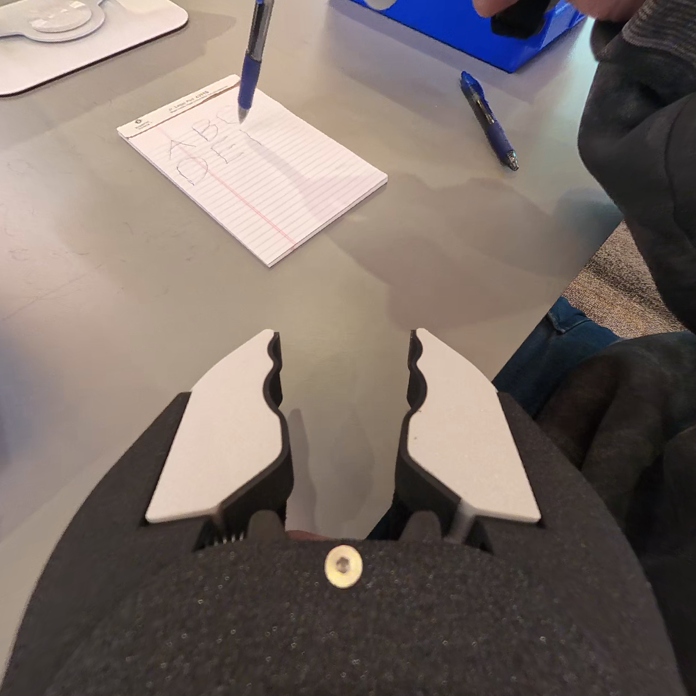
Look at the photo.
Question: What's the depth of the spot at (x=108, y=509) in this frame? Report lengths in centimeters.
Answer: 6.0 cm

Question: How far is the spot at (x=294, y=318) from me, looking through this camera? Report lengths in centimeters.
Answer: 20.3 cm

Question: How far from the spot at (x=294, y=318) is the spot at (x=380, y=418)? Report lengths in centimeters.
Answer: 8.5 cm

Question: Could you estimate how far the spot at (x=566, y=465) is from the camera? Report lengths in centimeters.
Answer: 6.9 cm

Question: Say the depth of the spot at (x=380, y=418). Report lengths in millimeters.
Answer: 176 mm

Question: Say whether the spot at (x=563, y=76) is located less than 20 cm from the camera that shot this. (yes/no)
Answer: No

